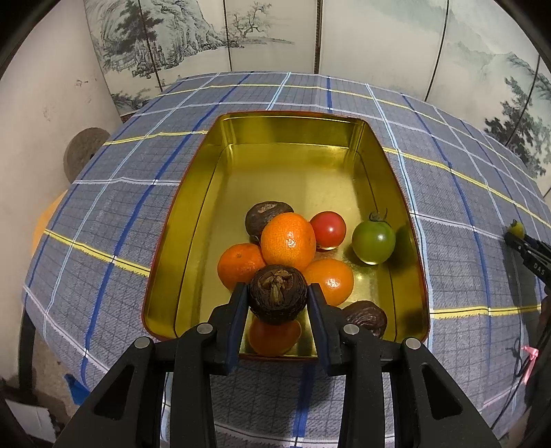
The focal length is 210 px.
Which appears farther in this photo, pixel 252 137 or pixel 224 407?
pixel 252 137

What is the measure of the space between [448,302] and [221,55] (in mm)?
1265

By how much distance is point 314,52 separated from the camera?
607 mm

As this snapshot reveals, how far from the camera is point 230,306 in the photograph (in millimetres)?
93

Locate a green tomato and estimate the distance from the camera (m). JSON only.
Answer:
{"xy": [373, 242], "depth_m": 0.148}

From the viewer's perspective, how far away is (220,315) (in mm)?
86

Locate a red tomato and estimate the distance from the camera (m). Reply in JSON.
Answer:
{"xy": [328, 229], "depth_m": 0.159}

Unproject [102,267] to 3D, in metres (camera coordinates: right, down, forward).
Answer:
(-0.188, 0.037, 0.171)

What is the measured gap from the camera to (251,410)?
112 mm

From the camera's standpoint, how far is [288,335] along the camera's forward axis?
119mm

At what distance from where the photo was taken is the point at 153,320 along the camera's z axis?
0.11 meters

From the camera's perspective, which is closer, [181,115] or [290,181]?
[290,181]

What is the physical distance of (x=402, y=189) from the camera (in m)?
0.22

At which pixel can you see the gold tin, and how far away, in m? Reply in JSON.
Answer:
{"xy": [193, 220], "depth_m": 0.183}

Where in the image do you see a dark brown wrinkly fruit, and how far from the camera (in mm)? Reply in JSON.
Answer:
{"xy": [278, 297], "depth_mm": 104}

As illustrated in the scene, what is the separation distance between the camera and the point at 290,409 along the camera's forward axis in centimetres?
11.2

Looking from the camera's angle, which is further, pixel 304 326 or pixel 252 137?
pixel 252 137

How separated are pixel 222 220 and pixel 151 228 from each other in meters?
0.08

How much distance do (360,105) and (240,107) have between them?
22.9 cm

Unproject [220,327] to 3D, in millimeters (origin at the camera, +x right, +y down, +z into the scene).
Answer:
(-23, 39, 79)

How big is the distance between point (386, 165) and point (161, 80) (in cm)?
141.2
